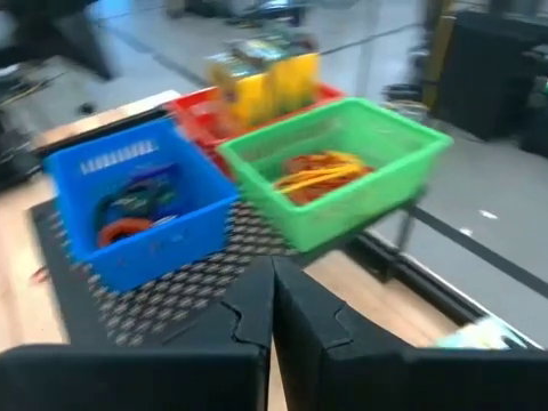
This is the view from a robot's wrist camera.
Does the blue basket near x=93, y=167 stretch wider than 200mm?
no
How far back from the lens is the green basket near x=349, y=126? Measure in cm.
I'd say 36.8cm.
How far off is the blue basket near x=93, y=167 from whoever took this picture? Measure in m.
Roughly 0.345m from the viewpoint.
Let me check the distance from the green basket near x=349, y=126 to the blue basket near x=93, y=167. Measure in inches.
The distance is about 9.9in.
